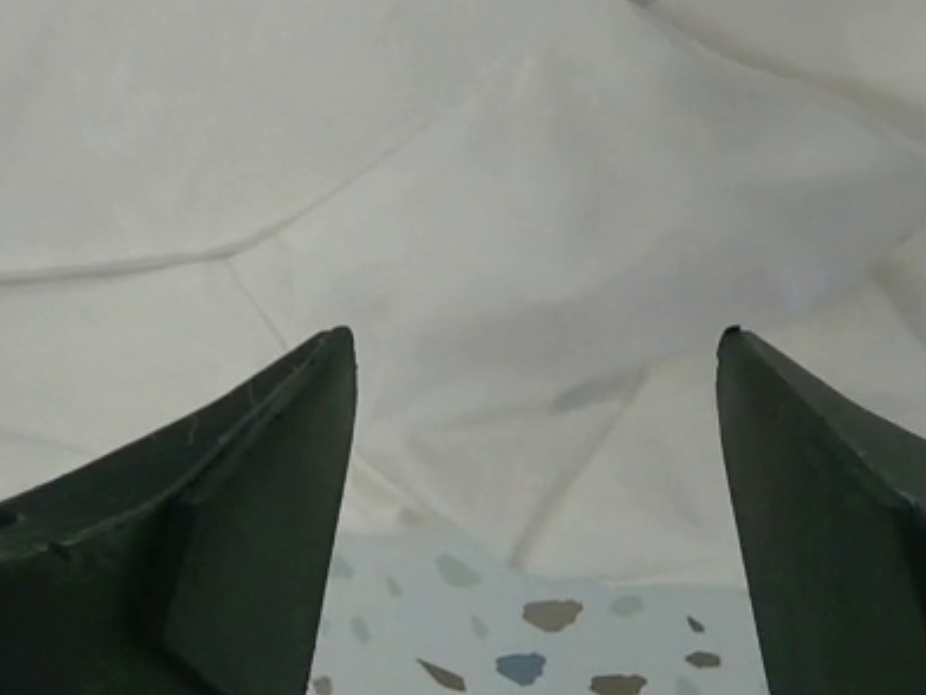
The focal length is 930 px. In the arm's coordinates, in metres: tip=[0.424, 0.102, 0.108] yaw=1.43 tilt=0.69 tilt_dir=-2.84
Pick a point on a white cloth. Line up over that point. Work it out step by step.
White cloth: pixel (206, 29)
Where the gripper would land: (663, 221)
Offset right in the image ≈ -0.132 m
Offset up in the image ≈ 0.046 m
Image right, in the arm's axes = (cos(yaw), sin(yaw)) = (cos(1.43), sin(1.43)) = (0.140, 0.990)
Image up, in the arm's axes = (-sin(yaw), cos(yaw)) = (-0.990, 0.140)
Move = offset right · image right + offset up · image up = -0.132 · (0.140, 0.990) + 0.046 · (-0.990, 0.140) = (-0.064, -0.124) m
Target = tip + move = (0.424, 0.102) + (-0.064, -0.124) = (0.360, -0.022) m
Length of the move = √((-0.064)² + (-0.124)²) = 0.140 m
Lined up to begin with (within 0.02 m)? 0.140 ≥ 0.02, so no
